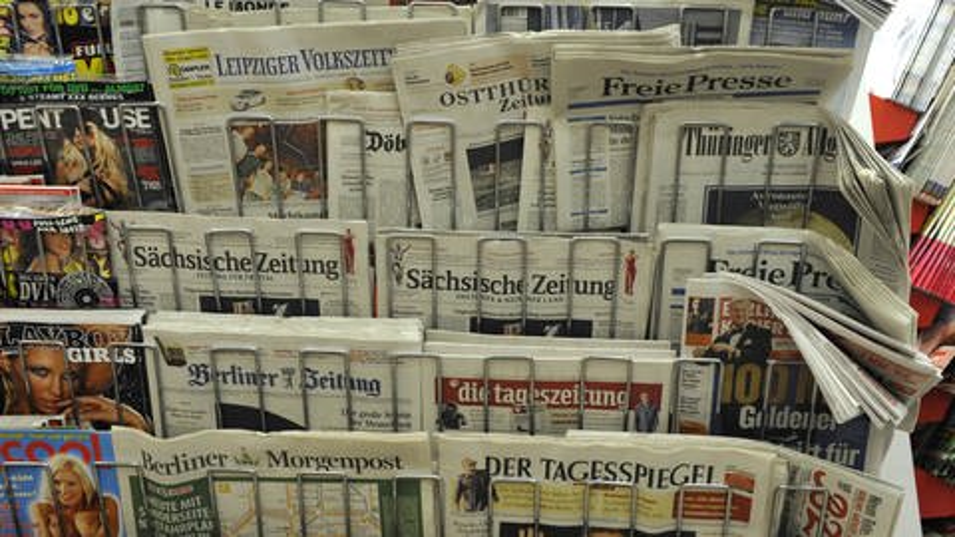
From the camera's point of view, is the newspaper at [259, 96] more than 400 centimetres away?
nope
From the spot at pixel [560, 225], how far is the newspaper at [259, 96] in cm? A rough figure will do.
I get 39 centimetres.
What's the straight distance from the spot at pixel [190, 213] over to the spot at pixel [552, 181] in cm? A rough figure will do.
Best guess: 44 centimetres.
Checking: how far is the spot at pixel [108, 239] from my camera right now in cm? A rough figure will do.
Maybe 177 centimetres.
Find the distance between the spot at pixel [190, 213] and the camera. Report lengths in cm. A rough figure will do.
Estimated at 181 centimetres.
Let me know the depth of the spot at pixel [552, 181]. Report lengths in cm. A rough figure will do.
Somewhere near 177 centimetres.
